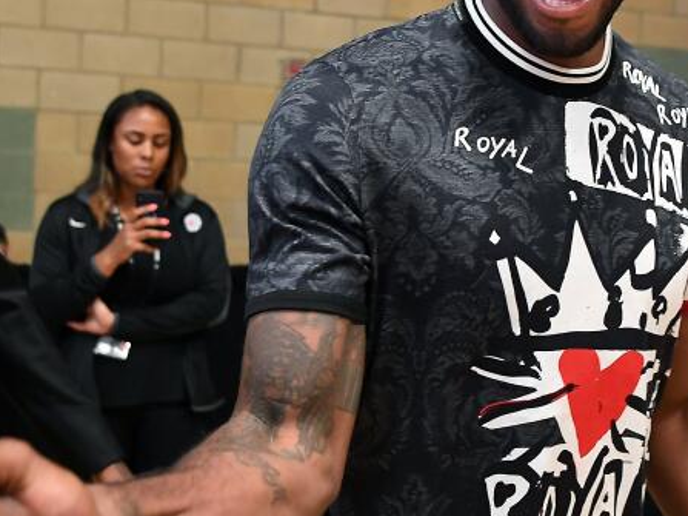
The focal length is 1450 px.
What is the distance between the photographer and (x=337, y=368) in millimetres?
1470

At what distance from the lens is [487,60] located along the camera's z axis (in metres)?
1.67

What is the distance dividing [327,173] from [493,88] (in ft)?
0.83

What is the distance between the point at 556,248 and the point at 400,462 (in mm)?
297

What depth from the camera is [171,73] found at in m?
7.42

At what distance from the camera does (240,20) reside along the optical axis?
297 inches

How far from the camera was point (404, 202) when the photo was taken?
61.6 inches

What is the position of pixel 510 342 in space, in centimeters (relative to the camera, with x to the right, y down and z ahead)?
(18, 9, 160)

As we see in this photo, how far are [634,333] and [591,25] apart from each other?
1.18 feet

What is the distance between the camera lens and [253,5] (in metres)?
7.57

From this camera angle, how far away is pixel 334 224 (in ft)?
4.97

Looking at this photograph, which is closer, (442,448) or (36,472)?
(36,472)

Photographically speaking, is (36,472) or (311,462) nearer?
(36,472)

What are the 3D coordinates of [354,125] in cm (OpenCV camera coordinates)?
(1, -14, 156)

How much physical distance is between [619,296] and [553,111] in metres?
0.23

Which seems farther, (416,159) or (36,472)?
(416,159)

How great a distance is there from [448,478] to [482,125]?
0.40 m

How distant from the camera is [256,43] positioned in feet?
24.9

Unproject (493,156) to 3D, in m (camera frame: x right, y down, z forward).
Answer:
(0.17, -0.11, 1.62)

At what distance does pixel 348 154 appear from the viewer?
1542mm

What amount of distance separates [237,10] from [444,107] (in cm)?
605
